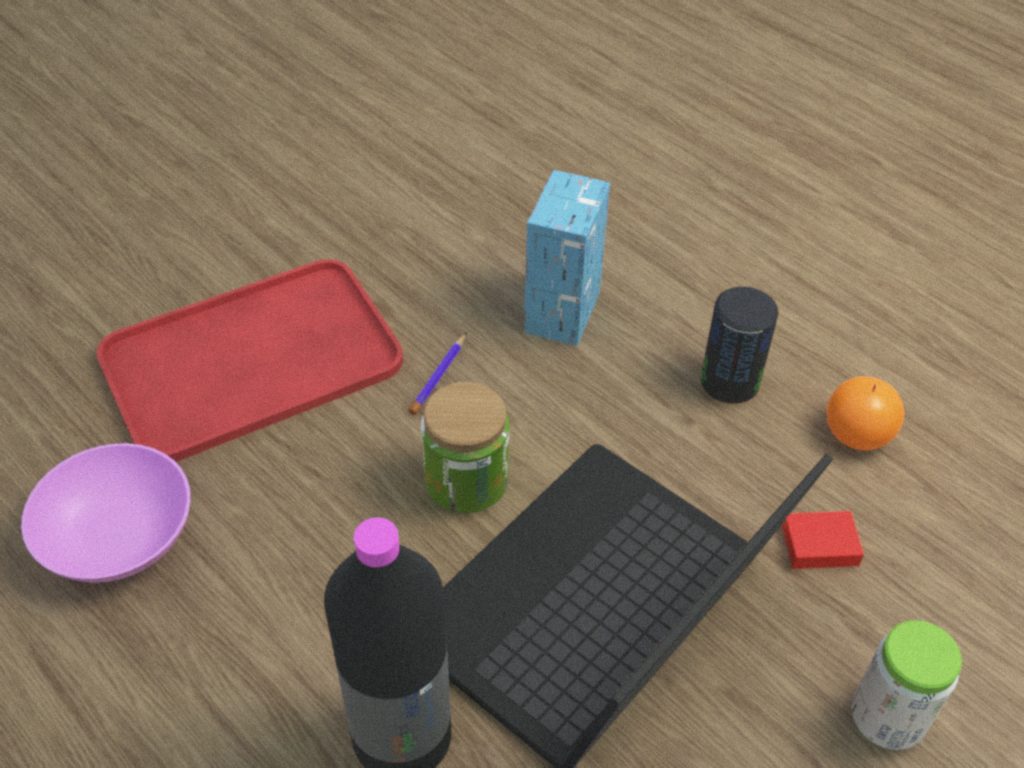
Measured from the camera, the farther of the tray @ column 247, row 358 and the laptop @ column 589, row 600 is the tray.
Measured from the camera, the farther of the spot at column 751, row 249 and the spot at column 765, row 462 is the spot at column 751, row 249.
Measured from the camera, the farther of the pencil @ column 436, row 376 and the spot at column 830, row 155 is the spot at column 830, row 155.
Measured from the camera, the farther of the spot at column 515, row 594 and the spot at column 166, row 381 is the spot at column 166, row 381.
